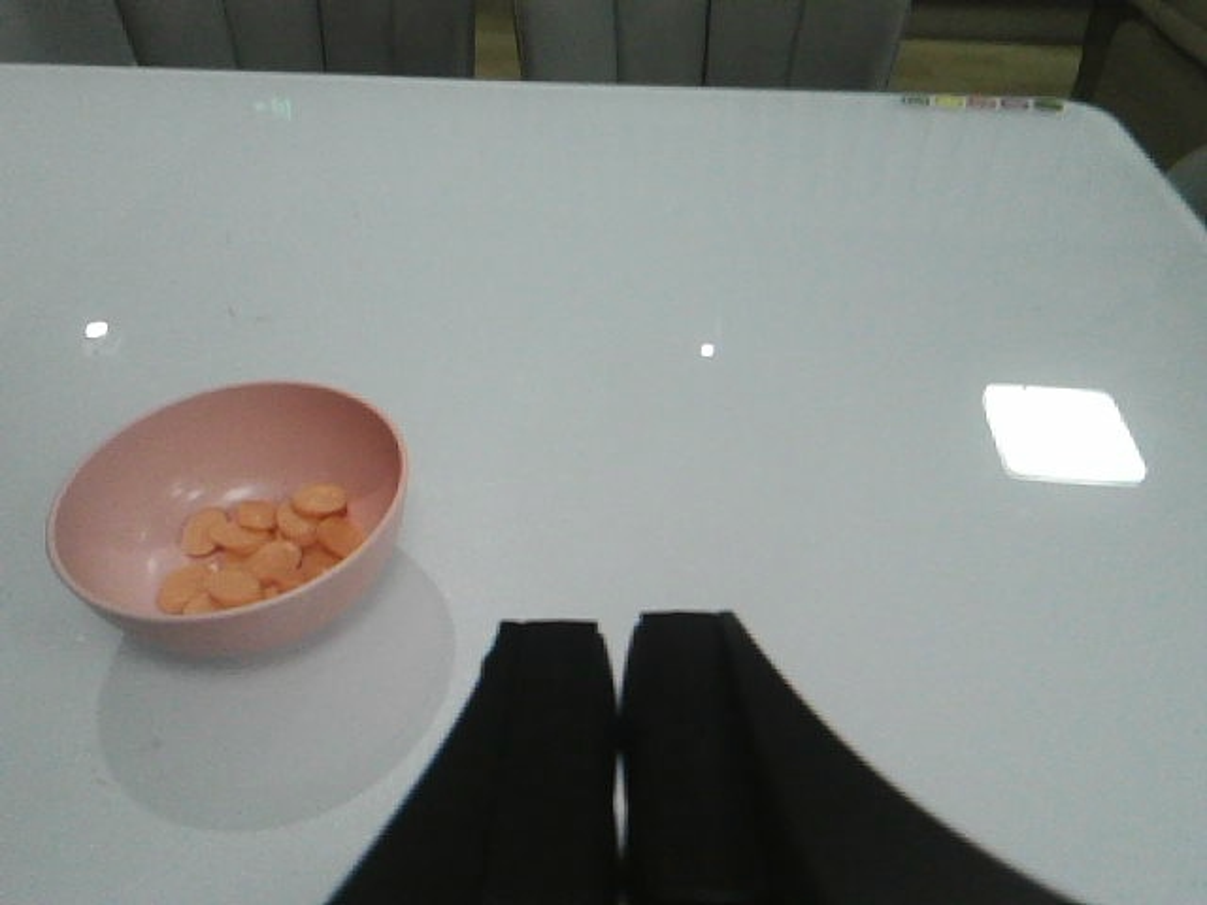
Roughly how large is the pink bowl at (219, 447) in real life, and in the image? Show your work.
Physical size ≈ 13.2 cm
Edge pixels: (49, 519), (398, 519)
Size in pixels = 398 - 49 = 349 px
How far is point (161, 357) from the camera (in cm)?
52.9
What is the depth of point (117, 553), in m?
0.38
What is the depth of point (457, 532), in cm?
42.8
